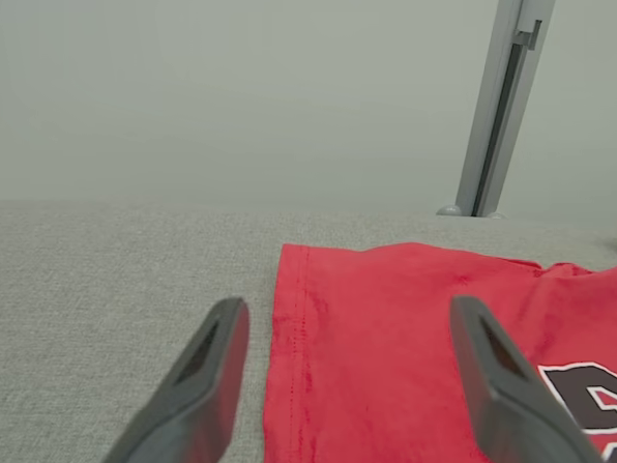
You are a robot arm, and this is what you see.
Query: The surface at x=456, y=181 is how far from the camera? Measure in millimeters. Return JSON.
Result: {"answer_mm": 745}
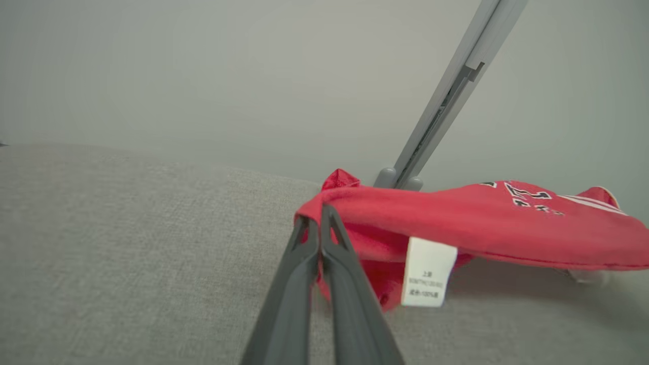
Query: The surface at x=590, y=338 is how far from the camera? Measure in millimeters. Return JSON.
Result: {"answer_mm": 199}
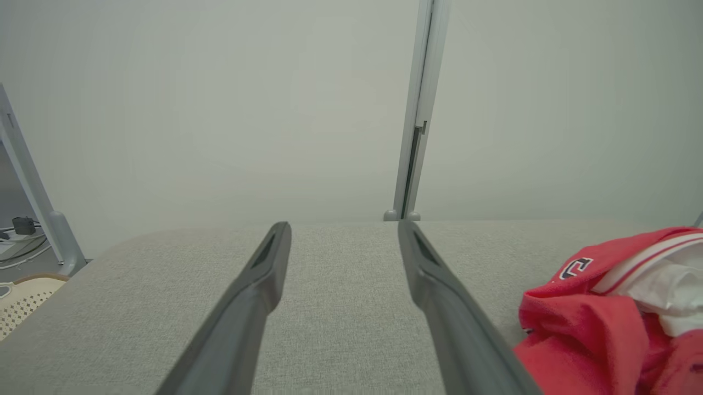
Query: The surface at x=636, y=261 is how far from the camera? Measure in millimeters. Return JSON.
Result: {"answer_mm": 231}
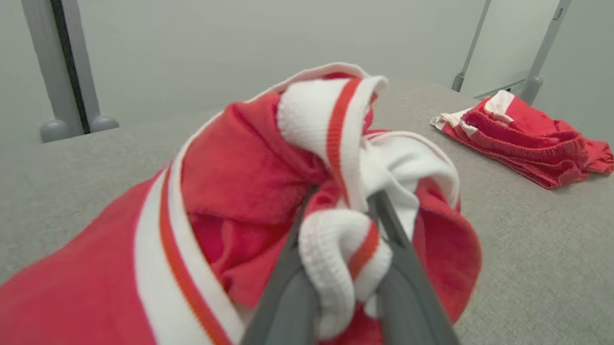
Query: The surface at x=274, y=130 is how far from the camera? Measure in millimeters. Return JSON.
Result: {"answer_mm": 100}
